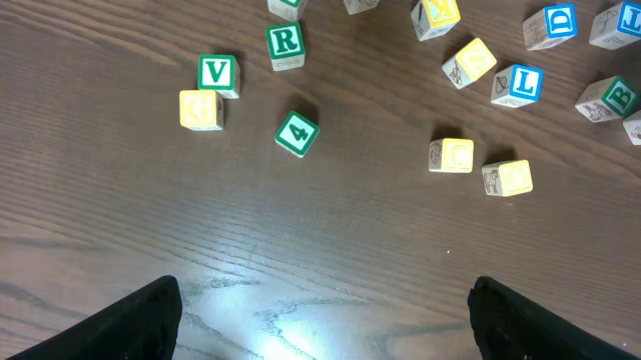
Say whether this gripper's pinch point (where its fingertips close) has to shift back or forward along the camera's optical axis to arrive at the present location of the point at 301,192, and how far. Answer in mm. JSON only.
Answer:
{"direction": "forward", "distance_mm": 218}

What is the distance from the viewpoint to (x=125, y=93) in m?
0.298

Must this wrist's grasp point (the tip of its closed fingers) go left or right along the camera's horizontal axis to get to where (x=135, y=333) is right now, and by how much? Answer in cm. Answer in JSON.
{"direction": "left", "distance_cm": 4.3}

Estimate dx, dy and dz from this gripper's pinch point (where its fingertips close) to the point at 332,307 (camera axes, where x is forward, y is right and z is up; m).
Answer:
(0.222, 0.010, -0.091)

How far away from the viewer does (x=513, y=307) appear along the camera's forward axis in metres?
0.074

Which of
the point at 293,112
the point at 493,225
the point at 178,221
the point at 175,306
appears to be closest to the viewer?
the point at 175,306

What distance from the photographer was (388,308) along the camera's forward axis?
32.2cm

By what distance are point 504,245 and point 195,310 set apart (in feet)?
1.025

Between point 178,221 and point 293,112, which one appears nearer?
point 293,112

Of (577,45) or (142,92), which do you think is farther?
(577,45)

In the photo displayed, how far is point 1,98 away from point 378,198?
1.166ft

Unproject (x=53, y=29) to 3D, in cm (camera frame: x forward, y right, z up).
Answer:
(29.2, -24.5, 13.7)

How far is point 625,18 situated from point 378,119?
250 millimetres

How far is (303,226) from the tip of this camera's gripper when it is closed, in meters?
0.220

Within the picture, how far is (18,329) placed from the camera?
0.961 ft

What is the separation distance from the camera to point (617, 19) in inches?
12.05

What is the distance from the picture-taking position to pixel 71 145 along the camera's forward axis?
0.295 m

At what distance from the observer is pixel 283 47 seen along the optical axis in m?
0.280

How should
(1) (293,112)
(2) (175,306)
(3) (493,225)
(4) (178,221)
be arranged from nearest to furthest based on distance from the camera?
(2) (175,306)
(1) (293,112)
(4) (178,221)
(3) (493,225)

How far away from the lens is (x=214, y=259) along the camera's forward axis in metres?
0.307

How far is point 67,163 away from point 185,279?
15.1 centimetres

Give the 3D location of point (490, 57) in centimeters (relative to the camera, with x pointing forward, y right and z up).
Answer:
(29.5, 15.3, 11.2)

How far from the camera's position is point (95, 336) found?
6.4 centimetres

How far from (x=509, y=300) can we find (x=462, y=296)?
284mm

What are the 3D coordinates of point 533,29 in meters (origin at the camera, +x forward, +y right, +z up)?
(0.314, 0.205, 0.148)

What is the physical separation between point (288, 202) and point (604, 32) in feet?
1.159

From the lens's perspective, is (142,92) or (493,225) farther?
(493,225)
